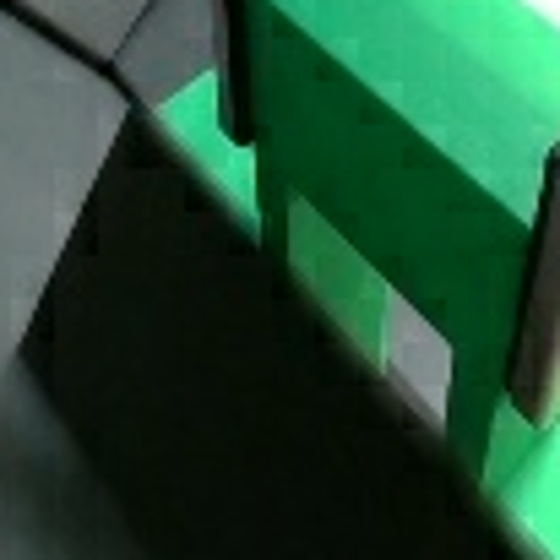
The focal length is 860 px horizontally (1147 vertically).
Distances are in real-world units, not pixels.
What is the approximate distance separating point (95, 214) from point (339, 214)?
0.194 feet

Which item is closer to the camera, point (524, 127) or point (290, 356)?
point (524, 127)

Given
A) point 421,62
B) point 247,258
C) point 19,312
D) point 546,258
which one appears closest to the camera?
point 546,258

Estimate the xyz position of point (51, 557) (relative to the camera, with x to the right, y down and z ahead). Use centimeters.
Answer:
(-3.7, 3.4, 14.0)

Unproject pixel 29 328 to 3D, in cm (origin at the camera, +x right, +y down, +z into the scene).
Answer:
(-5.3, 0.8, 18.6)

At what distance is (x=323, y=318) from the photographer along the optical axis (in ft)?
0.484

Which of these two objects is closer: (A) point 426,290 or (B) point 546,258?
(B) point 546,258

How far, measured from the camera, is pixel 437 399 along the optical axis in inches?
15.30

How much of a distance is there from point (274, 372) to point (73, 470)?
4.4cm

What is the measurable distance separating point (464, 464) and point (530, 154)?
0.041 meters

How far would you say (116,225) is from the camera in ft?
0.580

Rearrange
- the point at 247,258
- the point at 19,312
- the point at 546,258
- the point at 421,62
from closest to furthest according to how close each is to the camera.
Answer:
the point at 546,258
the point at 421,62
the point at 247,258
the point at 19,312

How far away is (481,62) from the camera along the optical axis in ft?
0.438

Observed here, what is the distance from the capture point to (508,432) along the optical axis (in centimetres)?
14.2

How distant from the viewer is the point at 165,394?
0.163 metres

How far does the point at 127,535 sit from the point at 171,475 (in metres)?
0.012

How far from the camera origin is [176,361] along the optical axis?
0.163m

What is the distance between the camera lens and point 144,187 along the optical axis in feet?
0.572

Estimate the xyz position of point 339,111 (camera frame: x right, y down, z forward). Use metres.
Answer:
(0.010, -0.020, 0.137)

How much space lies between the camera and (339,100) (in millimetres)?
137

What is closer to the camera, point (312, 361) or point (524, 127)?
point (524, 127)

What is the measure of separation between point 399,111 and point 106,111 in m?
0.347
